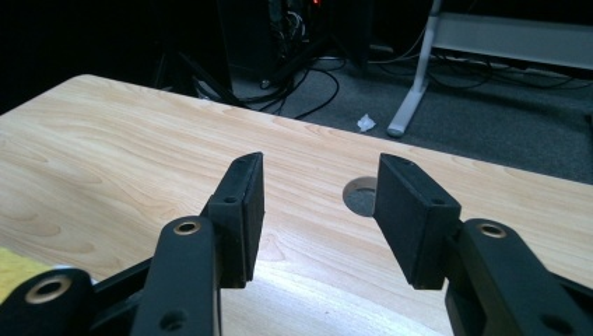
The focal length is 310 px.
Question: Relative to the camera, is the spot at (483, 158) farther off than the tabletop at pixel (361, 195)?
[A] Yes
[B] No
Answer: [A]

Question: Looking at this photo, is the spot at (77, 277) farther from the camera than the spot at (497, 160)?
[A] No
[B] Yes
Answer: [A]

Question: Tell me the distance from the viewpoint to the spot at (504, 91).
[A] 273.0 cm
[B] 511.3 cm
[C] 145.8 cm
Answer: [C]

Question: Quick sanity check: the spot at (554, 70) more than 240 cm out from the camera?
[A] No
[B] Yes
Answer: [A]

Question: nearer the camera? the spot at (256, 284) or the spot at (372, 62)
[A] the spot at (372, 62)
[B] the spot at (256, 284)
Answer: [B]

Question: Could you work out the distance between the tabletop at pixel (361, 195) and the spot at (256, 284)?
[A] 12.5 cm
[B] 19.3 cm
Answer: [A]

